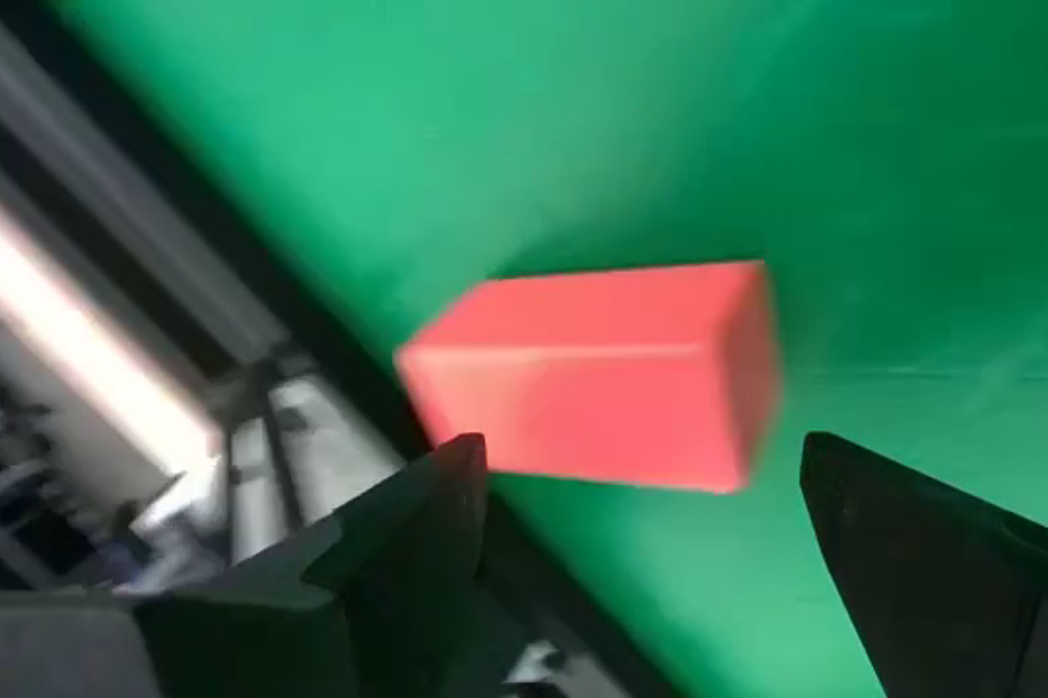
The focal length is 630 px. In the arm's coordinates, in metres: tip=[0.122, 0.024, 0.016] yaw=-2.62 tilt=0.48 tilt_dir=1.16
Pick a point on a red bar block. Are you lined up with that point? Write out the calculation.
Red bar block: pixel (589, 379)
Spot straight below the gripper: (641, 465)
Gap right in the image ~ -0.009 m
Gap up in the image ~ 0.016 m
Image right, in the arm's axes = (cos(yaw), sin(yaw)) = (cos(-2.62), sin(-2.62)) = (-0.867, -0.498)
Image up, in the arm's axes = (-sin(yaw), cos(yaw)) = (0.498, -0.867)
Move = gap right * image right + gap up * image up = -0.009 * (-0.867, -0.498) + 0.016 * (0.498, -0.867) = (0.016, -0.009) m
Goal = tip + move = (0.122, 0.024) + (0.016, -0.009) = (0.138, 0.015) m
Length of the move = sqrt(0.016**2 + (-0.009)**2) = 0.018 m
Lined up (within 0.02 m)? 0.018 < 0.02, so yes
